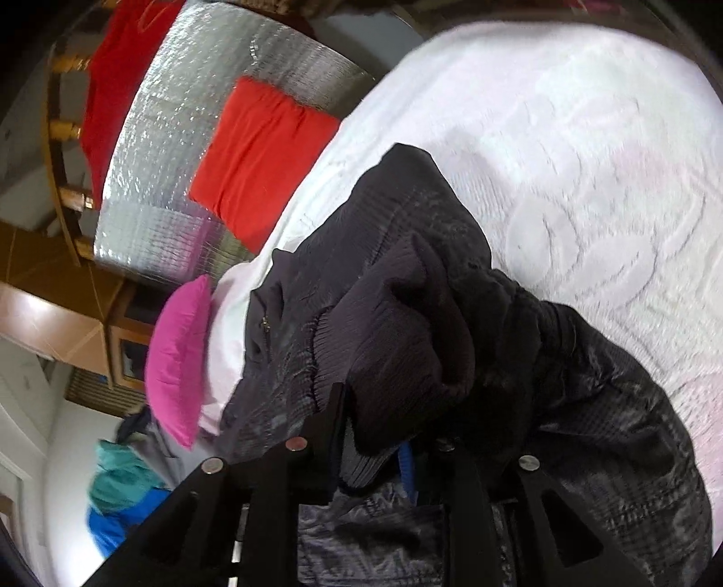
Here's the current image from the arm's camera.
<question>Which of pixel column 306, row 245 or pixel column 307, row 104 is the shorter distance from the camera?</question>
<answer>pixel column 306, row 245</answer>
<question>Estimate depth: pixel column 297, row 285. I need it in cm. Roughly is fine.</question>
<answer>approx. 30 cm</answer>
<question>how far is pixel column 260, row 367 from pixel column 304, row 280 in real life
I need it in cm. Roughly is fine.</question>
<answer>approx. 14 cm</answer>
